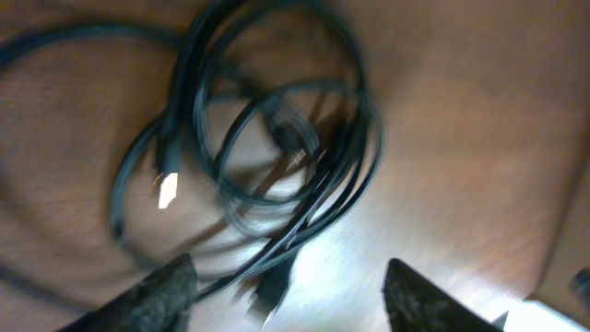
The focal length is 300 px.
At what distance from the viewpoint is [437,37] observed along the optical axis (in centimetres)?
24.4

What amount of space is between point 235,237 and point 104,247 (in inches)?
2.76

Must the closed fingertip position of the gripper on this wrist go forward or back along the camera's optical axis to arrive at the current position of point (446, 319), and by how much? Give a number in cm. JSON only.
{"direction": "back", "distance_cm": 3.4}

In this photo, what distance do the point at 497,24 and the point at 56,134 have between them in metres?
0.361

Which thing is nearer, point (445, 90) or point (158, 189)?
point (158, 189)

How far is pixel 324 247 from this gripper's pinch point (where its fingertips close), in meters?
0.144

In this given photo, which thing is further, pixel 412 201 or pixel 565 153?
pixel 565 153

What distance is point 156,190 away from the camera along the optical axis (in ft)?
0.505

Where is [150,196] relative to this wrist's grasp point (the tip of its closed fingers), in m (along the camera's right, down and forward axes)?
(-0.074, -0.018, 0.058)

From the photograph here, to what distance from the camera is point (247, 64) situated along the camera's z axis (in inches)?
6.43

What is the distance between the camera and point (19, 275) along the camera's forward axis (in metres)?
0.132

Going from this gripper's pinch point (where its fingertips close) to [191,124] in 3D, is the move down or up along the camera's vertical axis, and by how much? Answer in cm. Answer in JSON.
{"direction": "up", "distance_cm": 5.5}

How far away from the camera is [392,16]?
0.695 feet

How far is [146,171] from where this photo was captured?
0.490ft

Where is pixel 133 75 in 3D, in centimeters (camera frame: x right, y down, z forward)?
(-7.4, -4.2, 13.6)

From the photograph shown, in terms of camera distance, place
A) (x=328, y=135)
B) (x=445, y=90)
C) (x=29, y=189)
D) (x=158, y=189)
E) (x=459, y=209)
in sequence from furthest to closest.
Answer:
(x=459, y=209), (x=445, y=90), (x=328, y=135), (x=158, y=189), (x=29, y=189)

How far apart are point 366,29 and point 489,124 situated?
0.708 feet

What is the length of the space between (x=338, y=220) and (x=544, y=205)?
485 mm

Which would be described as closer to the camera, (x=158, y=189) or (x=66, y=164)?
(x=66, y=164)

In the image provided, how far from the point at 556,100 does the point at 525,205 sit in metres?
0.158

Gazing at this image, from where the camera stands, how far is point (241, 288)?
20.0 cm

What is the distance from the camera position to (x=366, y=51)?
20.7cm

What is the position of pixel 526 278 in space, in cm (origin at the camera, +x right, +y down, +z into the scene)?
(43.6, 21.0, 55.8)

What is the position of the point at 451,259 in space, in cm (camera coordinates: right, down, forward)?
(18.9, 11.3, 36.3)

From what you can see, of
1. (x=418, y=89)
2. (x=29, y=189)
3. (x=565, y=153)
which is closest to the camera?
(x=29, y=189)

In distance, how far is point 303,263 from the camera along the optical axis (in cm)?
22.6

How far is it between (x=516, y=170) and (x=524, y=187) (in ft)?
0.171
